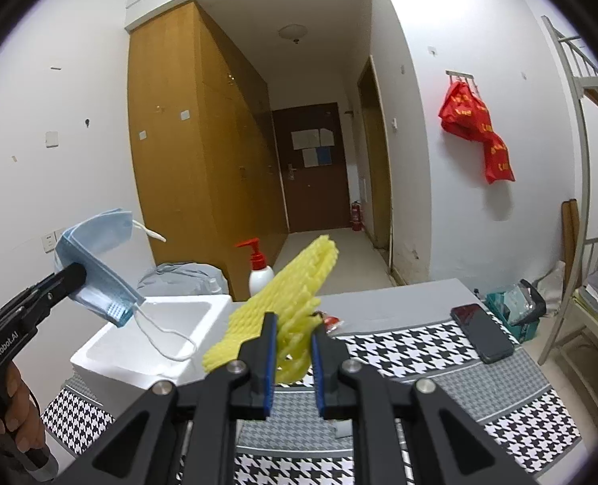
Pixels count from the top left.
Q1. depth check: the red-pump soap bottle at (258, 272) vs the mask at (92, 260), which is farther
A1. the red-pump soap bottle

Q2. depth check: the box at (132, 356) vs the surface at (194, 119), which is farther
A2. the surface at (194, 119)

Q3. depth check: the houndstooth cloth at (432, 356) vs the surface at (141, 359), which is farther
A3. the houndstooth cloth at (432, 356)

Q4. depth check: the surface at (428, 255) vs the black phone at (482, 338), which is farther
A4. the surface at (428, 255)

